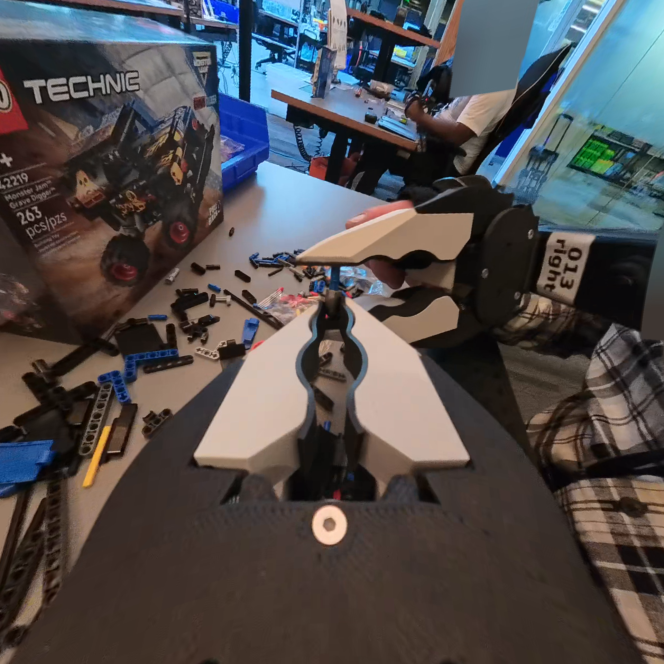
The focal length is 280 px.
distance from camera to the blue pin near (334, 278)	14cm
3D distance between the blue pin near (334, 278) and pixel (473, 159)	208cm
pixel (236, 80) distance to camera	328cm
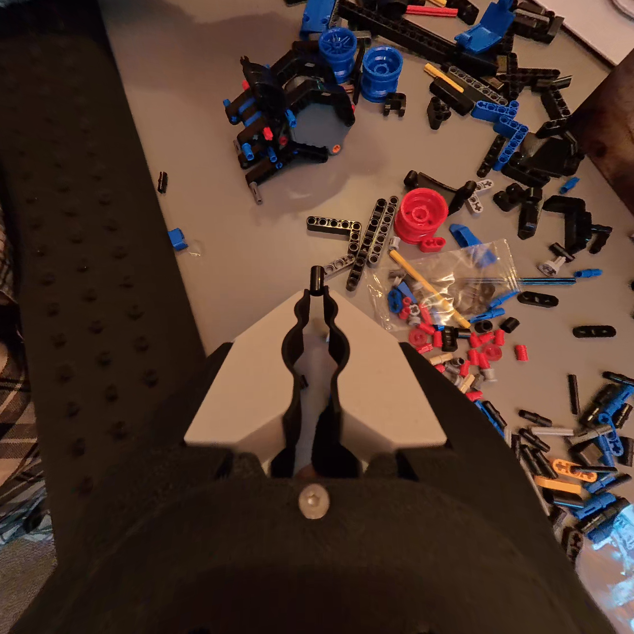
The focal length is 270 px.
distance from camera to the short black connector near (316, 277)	15cm
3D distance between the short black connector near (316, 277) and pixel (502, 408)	14cm
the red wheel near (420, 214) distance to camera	18cm
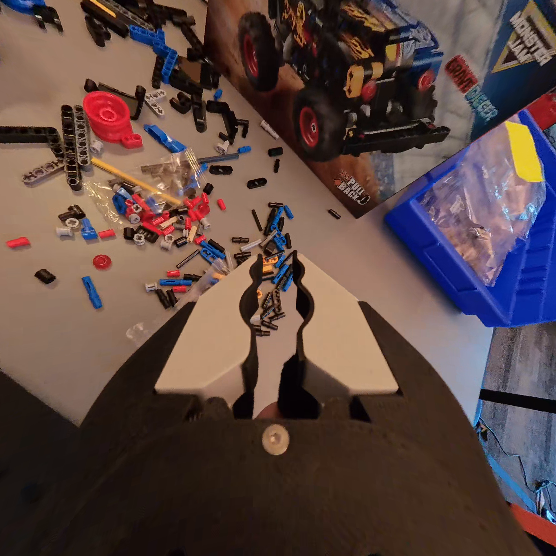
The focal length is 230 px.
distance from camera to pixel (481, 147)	26cm
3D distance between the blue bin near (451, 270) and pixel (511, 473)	193cm
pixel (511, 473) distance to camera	135cm
